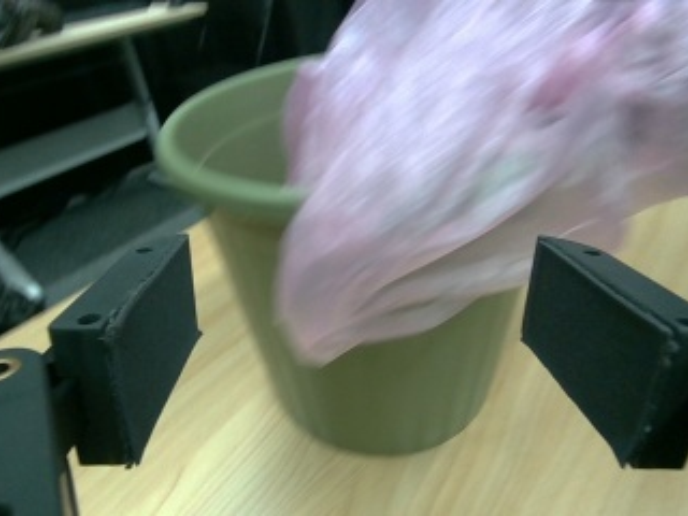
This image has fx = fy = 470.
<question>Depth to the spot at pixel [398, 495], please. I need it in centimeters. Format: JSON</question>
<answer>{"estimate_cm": 27.2}</answer>
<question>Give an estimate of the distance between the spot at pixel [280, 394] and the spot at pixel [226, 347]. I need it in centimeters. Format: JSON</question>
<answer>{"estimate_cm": 9.4}</answer>
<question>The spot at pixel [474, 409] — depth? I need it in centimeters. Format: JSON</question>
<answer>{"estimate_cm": 30.1}</answer>
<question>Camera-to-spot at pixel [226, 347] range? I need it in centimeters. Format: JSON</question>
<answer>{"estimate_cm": 37.9}</answer>
